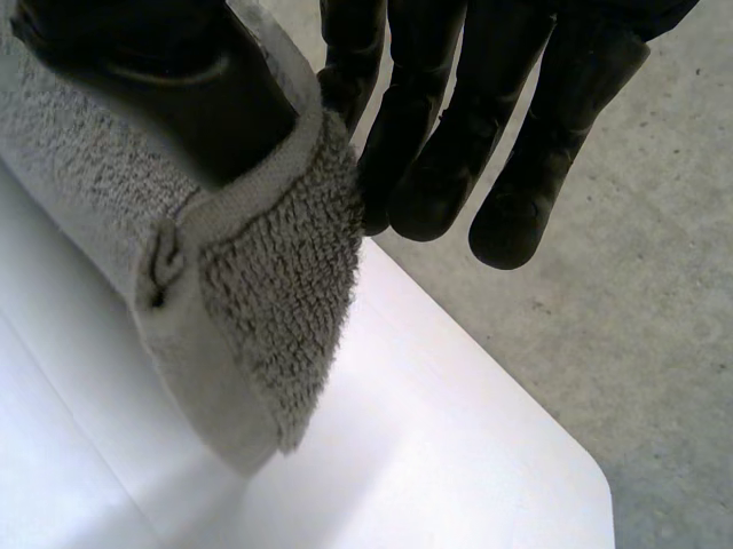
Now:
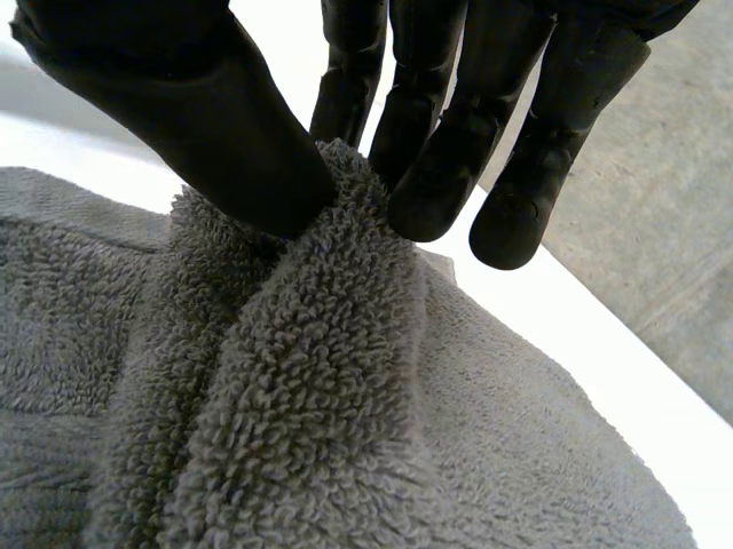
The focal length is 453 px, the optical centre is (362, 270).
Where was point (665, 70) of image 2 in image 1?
out of view
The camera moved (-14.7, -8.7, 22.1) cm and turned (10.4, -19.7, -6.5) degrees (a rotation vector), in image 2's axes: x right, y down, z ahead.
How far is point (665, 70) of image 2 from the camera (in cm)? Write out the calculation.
In image 1: out of view, so can't triangulate
Depth ≈ 55.9 cm
